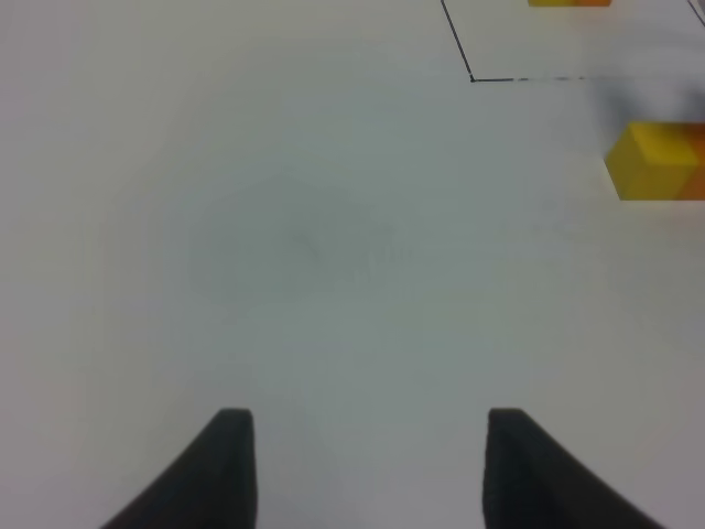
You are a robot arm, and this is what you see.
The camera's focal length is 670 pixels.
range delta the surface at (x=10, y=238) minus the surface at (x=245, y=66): -11 centimeters
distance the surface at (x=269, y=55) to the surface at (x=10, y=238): 24 centimeters
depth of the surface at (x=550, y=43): 58 centimeters
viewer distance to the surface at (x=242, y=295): 40 centimeters
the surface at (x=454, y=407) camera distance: 37 centimeters
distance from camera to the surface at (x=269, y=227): 43 centimeters
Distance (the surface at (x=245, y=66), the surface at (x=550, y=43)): 26 centimeters
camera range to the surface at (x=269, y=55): 53 centimeters
